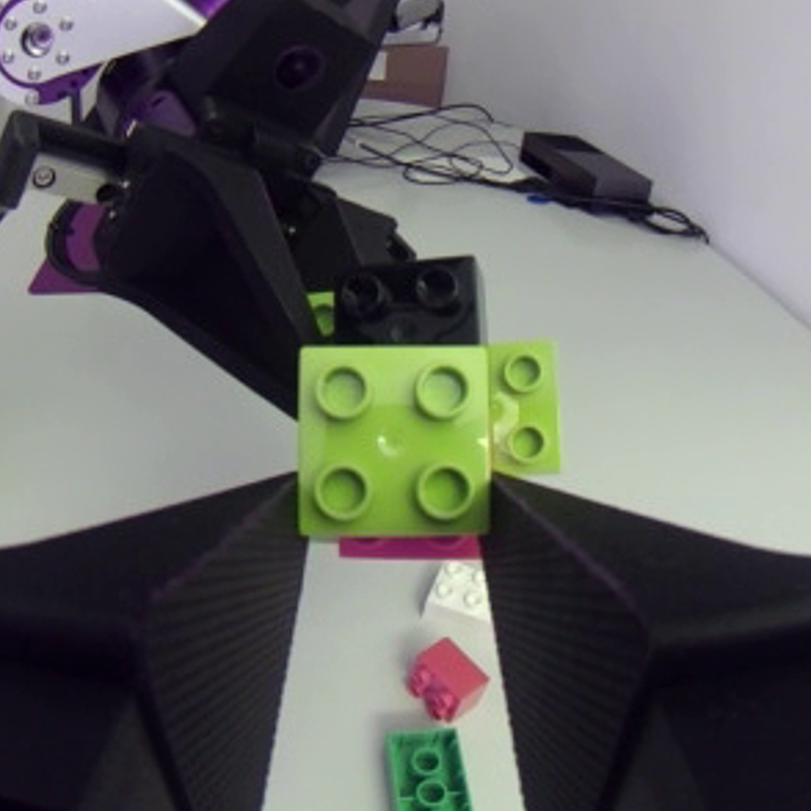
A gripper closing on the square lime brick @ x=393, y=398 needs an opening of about 3.3 cm.
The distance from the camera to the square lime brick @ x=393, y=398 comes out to 11.0 cm.
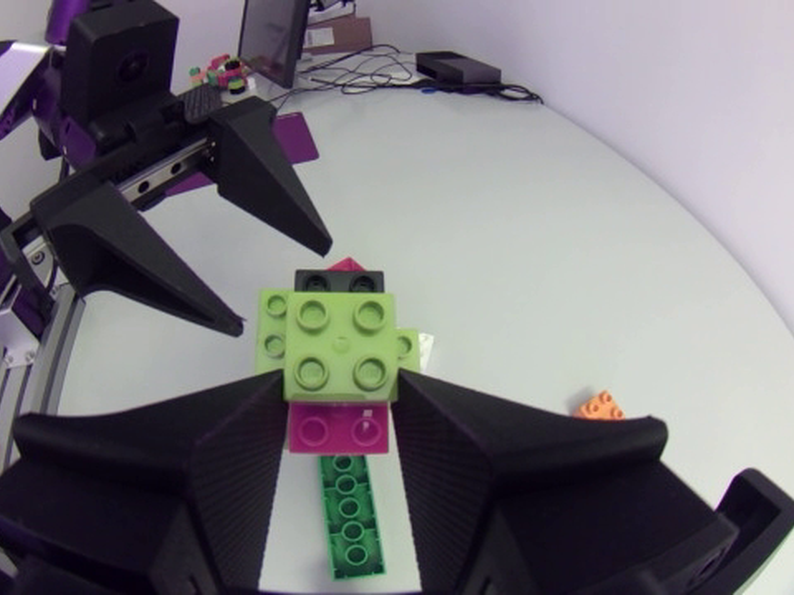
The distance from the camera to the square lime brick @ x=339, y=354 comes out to 10.2 cm.
